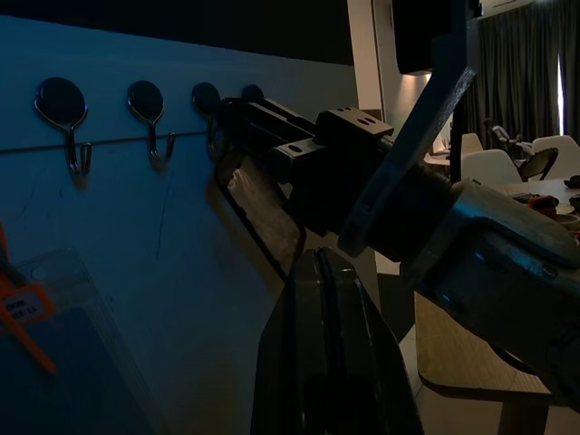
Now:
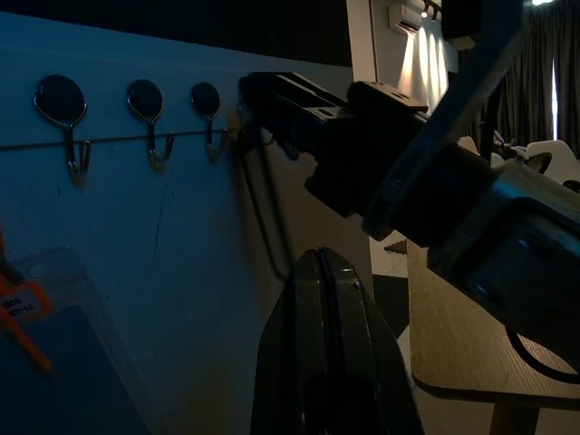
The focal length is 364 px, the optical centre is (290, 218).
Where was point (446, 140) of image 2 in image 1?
moved
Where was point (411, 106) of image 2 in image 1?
moved
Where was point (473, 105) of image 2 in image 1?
moved
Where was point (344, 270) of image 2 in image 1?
on the gripper
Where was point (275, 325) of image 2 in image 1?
on the gripper
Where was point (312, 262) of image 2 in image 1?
on the gripper
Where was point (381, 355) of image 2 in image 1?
on the gripper
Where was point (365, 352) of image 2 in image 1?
on the gripper
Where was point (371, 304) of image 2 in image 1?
on the gripper
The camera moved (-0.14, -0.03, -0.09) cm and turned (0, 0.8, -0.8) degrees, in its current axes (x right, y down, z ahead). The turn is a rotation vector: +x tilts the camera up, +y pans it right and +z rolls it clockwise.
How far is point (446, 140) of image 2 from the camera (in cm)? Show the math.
In image 1: it moved, so can't triangulate
Estimated depth ≈ 13.3 cm
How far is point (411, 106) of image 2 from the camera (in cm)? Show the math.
In image 1: it moved, so can't triangulate
Estimated depth ≈ 15.5 cm
